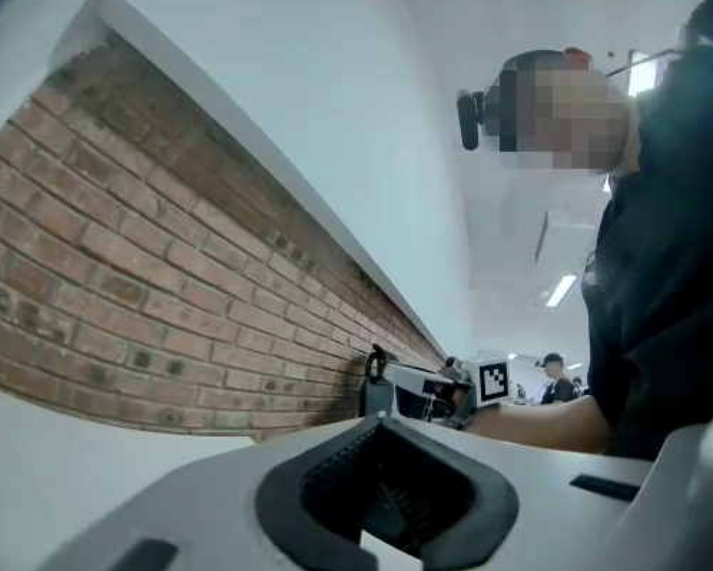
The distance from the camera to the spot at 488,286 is three hundred eighty-five centimetres.
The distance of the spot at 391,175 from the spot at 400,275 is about forty-six centimetres.
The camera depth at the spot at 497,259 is three hundred twenty-eight centimetres.
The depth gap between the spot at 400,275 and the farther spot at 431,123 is thirty centimetres.
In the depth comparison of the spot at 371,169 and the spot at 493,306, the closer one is the spot at 371,169.
